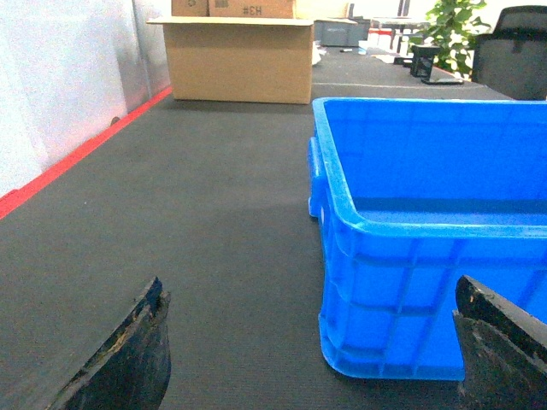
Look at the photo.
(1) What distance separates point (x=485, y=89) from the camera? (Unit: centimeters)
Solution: 137.8
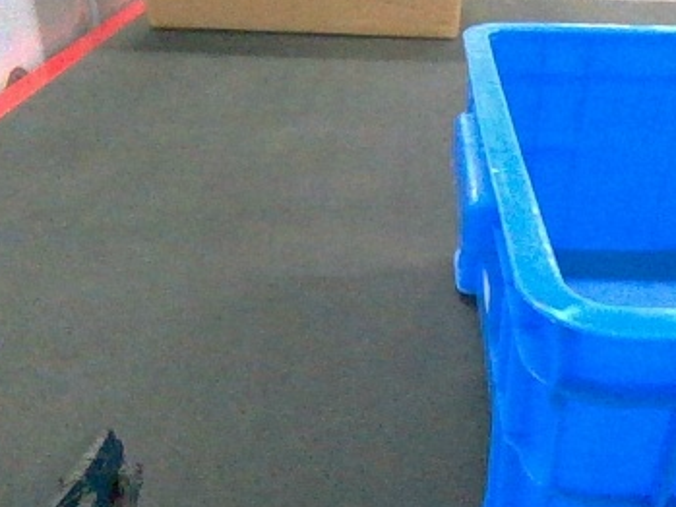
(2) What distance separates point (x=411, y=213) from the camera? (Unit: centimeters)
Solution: 63.8
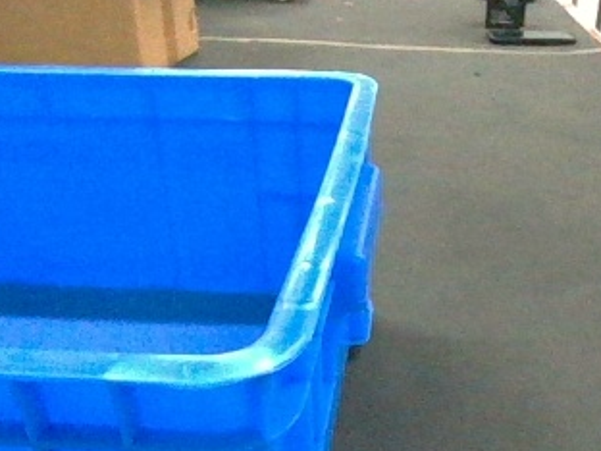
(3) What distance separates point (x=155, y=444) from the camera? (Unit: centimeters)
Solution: 22.4
